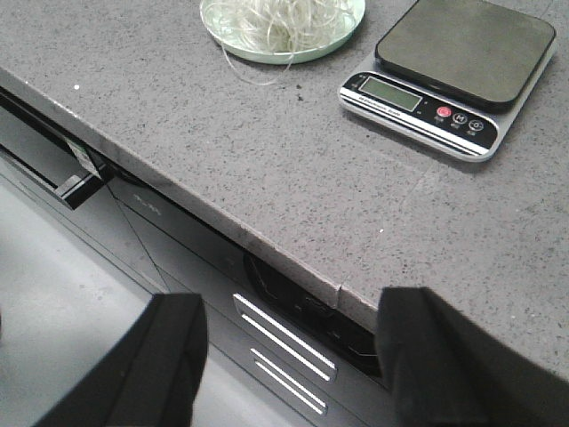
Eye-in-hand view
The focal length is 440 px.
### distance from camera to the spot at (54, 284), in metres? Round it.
1.28 metres.

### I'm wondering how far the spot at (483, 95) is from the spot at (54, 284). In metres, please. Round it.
1.27 metres.

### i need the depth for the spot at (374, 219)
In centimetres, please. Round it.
35 centimetres.

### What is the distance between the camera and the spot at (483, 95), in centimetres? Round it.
38 centimetres.

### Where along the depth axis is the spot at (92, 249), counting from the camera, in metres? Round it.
1.35 metres.

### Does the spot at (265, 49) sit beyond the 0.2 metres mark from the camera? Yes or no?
Yes.

